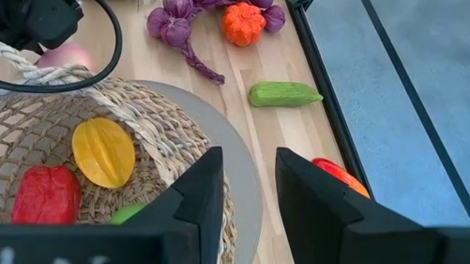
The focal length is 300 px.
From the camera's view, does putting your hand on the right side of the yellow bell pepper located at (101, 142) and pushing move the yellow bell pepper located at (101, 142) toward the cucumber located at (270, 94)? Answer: no
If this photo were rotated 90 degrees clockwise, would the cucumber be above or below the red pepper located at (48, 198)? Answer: below
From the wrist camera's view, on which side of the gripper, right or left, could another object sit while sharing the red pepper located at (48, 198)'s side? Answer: left
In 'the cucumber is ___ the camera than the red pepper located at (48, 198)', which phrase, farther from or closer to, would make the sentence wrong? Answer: closer to
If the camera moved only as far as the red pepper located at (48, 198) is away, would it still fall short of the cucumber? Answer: yes
